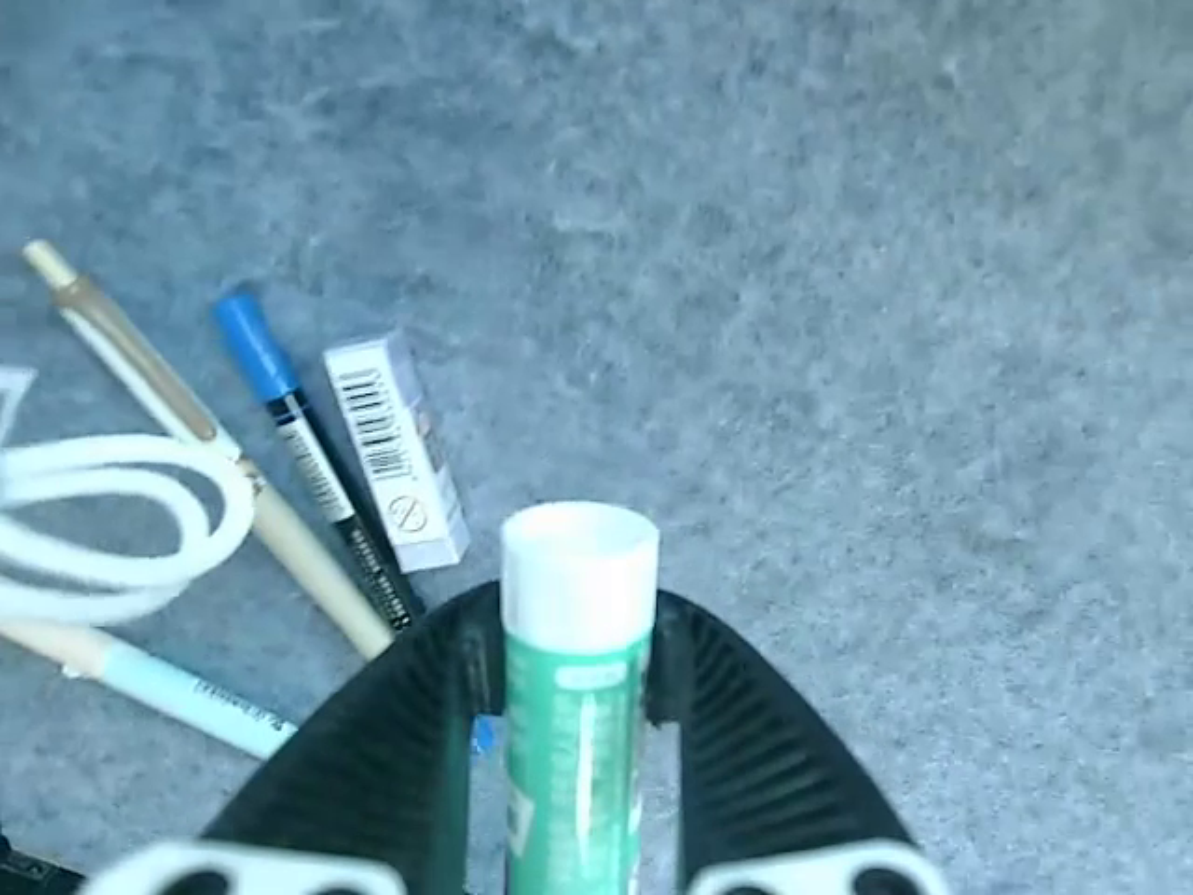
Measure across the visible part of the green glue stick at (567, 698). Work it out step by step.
True size ≈ 1.8 cm
Edge pixels: (507, 698), (642, 698)
Size in the image = 642 - 507 = 135 px
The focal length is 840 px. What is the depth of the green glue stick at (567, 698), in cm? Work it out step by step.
Depth = focal length · true size / size in the image = 840 · 1.8 / 135 = 11.2 cm
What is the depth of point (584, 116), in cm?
19.1
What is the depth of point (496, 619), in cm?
11.7
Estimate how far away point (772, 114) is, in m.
0.190
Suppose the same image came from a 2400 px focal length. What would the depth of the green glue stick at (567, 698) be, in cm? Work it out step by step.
Depth = focal length · true size / size in the image = 2400 · 1.8 / 135 = 32.0 cm
